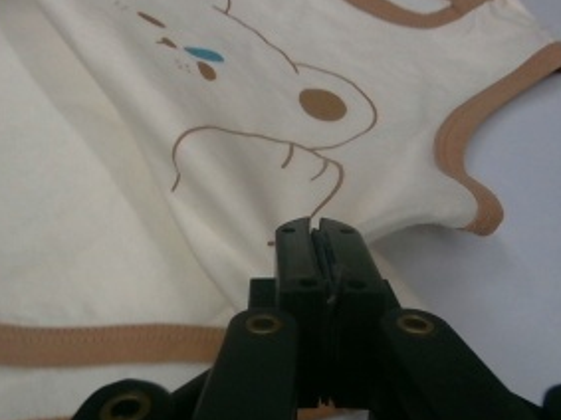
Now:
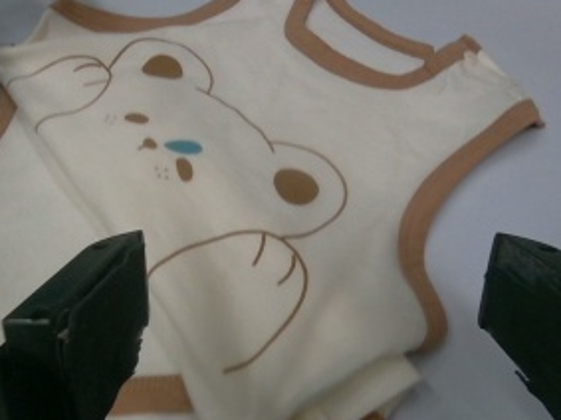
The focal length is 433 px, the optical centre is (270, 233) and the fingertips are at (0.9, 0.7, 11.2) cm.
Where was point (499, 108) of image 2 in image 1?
[529, 50]
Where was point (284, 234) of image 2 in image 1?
[313, 146]
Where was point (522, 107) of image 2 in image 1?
[552, 50]
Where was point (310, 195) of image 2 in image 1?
[337, 113]
